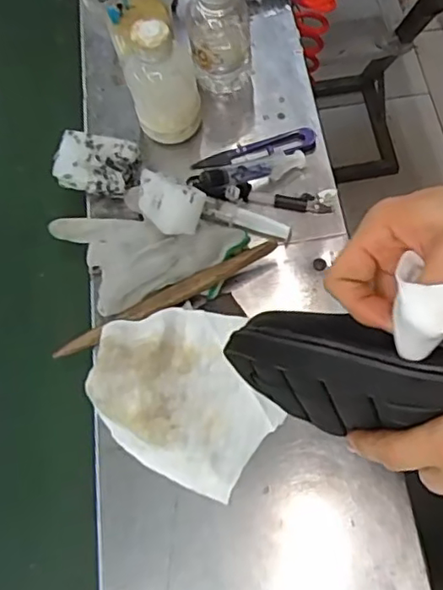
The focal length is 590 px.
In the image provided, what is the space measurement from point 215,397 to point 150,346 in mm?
63

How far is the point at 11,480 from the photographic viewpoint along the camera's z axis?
570 millimetres

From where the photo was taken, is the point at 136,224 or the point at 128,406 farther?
the point at 136,224

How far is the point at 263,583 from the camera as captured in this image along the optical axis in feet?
1.500

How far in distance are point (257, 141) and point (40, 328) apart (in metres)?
0.264

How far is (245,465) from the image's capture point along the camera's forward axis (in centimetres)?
48.0

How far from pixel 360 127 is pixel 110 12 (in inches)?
43.09

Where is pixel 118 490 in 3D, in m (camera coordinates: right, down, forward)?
(-0.074, 0.141, 0.485)

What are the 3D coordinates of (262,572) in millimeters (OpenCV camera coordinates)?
(32, 192, 459)

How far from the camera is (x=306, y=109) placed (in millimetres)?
574

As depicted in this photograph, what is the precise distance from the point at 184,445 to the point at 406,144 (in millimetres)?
1211

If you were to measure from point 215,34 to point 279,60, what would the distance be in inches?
3.13

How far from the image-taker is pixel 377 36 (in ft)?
3.611

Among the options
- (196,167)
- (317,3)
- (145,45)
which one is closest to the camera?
(145,45)

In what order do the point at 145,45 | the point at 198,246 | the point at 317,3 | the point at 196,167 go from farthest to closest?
the point at 317,3
the point at 196,167
the point at 198,246
the point at 145,45

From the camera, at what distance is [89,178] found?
1.722ft

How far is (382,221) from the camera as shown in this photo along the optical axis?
0.894ft

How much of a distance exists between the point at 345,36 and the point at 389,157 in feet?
1.226

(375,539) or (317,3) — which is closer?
(375,539)

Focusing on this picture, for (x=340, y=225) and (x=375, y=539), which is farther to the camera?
(x=340, y=225)

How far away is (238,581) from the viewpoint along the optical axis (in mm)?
460

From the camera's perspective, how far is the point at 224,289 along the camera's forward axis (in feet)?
1.703

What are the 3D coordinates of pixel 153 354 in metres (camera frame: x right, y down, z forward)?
(-0.050, 0.042, 0.467)
